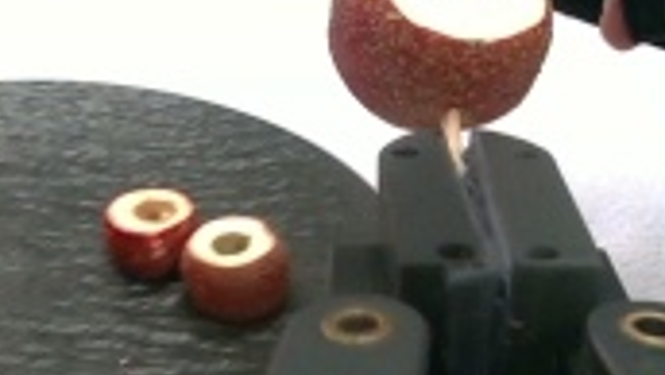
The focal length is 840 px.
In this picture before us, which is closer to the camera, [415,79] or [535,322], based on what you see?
[535,322]

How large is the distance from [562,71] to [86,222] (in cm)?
28.4

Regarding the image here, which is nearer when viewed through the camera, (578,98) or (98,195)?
(98,195)

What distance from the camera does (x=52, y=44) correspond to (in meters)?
0.404

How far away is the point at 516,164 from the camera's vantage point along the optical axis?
0.366 ft

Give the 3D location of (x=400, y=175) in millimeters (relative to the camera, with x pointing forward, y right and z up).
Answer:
(108, 9, 1)

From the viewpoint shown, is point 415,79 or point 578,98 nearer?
point 415,79

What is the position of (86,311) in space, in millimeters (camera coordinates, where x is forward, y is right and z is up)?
(237, -68, -35)

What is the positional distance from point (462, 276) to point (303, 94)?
1.006 ft

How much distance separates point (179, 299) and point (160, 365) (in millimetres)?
28

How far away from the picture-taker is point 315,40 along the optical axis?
0.447 metres

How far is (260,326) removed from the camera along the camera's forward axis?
237 mm

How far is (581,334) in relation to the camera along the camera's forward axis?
3.50 inches

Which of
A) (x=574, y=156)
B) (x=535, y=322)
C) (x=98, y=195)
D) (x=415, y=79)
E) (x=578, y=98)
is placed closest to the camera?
(x=535, y=322)

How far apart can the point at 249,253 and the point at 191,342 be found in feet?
0.095

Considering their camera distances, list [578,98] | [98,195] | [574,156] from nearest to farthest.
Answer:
[98,195] < [574,156] < [578,98]

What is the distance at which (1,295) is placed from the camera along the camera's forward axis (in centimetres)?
23.8

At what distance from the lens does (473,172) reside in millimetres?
111

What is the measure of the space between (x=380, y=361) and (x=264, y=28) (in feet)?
1.285

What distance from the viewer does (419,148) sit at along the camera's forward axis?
114mm

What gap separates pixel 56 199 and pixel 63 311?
0.053 meters

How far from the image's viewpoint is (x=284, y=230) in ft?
0.892

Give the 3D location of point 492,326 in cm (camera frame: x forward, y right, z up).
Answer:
(9.0, 1.8, -1.5)
